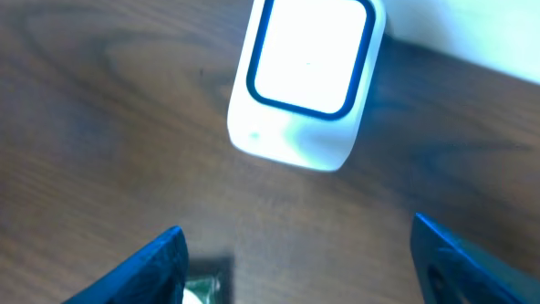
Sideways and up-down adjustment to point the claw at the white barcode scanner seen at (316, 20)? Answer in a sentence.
For the TCP to aim directly at the white barcode scanner, the required in-plane correction is 17 millimetres to the right and 61 millimetres up.
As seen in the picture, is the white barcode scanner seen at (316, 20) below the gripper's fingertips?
No.
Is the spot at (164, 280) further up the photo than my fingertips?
No.
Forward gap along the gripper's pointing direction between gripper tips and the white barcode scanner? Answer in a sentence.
Projected onto the approach axis, the distance from the fingertips to the white barcode scanner comes to 136 millimetres.
